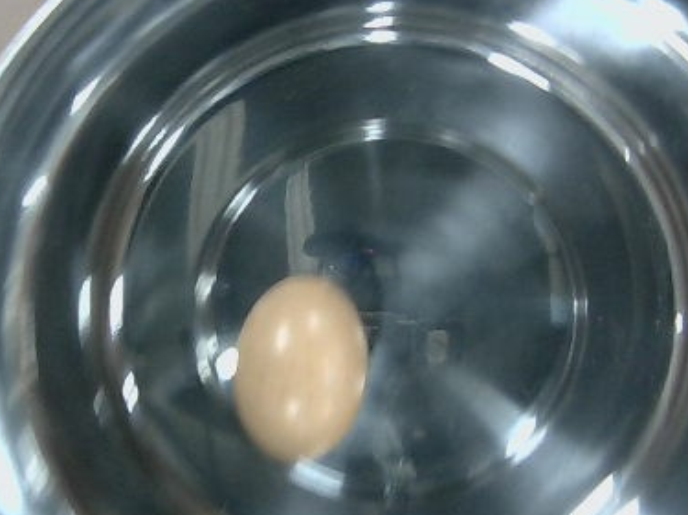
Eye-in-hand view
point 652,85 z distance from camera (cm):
25.0
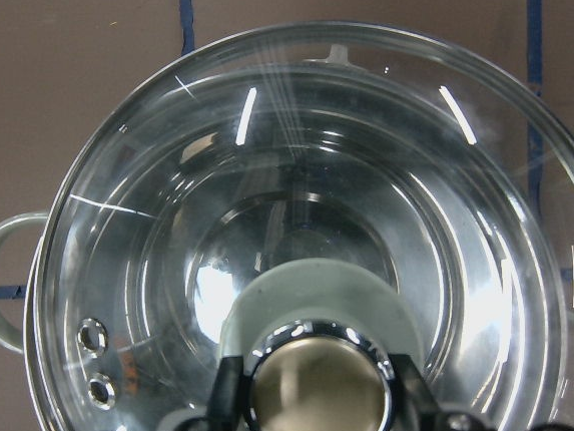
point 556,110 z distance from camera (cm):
31.8
